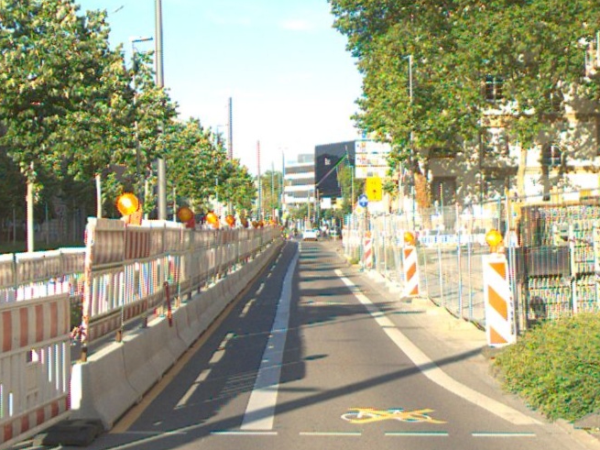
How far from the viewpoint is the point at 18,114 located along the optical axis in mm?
25602

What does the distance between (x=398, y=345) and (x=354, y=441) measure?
31.4 feet

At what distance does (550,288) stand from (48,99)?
9592 mm

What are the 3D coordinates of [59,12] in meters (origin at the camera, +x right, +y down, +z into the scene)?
(-4.17, -3.50, 25.83)

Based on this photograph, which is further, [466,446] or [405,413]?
[405,413]

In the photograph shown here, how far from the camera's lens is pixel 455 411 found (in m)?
13.1

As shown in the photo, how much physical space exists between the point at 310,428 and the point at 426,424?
0.97 metres

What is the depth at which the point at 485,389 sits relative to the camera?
14.9 meters

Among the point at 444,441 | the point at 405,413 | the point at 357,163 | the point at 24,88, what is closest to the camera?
the point at 444,441

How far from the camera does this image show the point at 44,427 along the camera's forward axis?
1036cm

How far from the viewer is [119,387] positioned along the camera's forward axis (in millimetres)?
12658

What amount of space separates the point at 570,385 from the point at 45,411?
4.68 m

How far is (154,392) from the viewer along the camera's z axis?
14.5m

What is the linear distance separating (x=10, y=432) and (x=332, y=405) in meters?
4.41

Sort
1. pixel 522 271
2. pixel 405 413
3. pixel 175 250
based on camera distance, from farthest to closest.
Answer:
pixel 522 271, pixel 175 250, pixel 405 413

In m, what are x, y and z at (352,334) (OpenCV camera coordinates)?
(0.82, 1.63, 22.93)

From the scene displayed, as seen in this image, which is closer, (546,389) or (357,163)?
(546,389)

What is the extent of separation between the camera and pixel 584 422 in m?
11.8

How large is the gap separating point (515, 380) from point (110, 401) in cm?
469

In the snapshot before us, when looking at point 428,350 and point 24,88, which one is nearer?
point 428,350

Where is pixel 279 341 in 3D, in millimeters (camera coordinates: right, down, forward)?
(-284, 1603, 21439)

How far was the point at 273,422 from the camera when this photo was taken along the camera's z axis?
1218 centimetres

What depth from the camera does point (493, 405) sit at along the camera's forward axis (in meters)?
13.5
